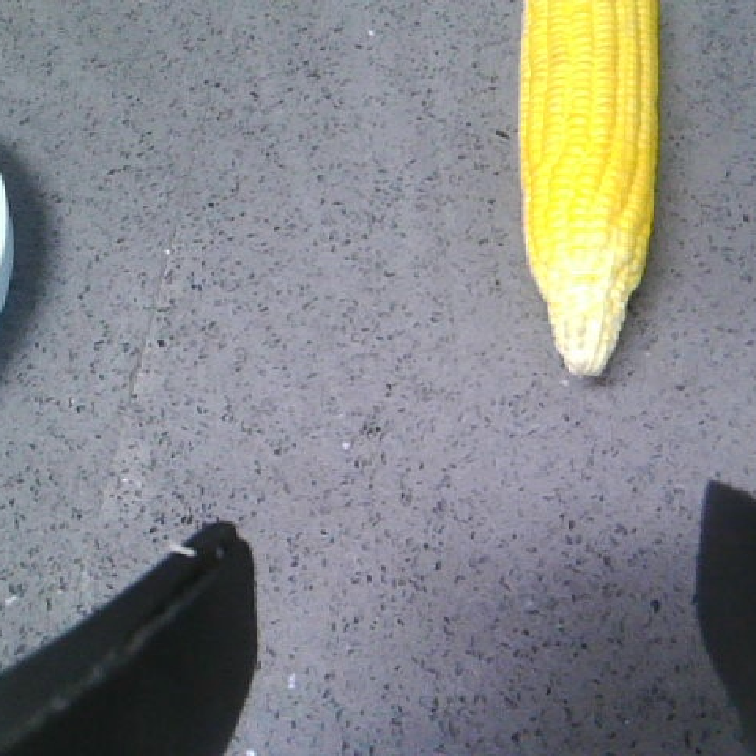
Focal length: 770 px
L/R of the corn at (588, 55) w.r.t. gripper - Right
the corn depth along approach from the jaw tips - 7.6 in
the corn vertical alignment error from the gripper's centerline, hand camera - Up by 2.9 in
